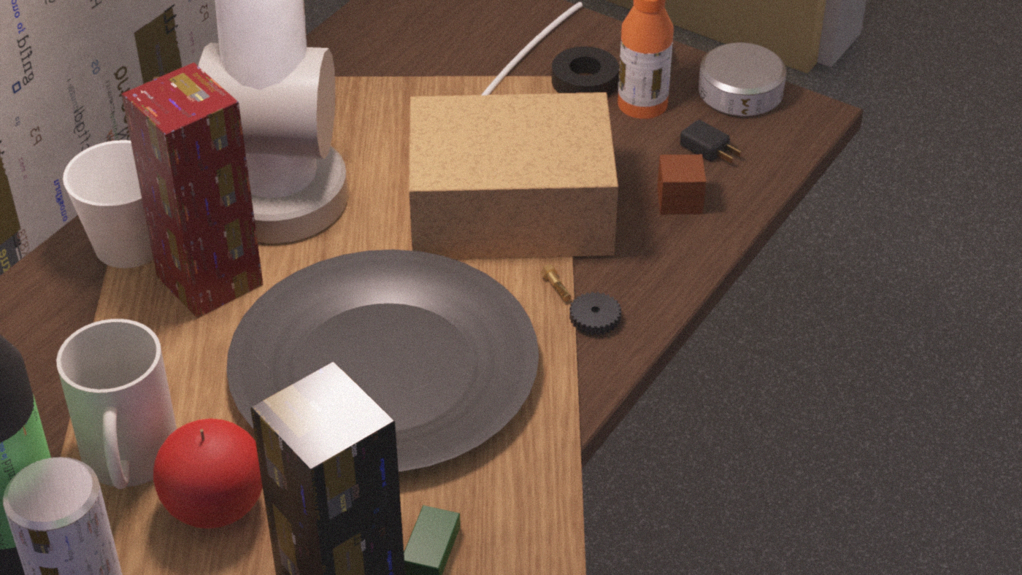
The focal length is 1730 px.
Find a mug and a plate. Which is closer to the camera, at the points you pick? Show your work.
Mug: pixel (120, 414), depth: about 131.2 cm
Plate: pixel (395, 345), depth: about 147.6 cm
Depths: 131.2 < 147.6
Answer: mug
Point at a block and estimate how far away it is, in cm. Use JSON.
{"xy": [431, 541], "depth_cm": 130.6}
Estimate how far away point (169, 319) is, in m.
1.505
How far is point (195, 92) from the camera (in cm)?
140.4
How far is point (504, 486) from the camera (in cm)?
136.8
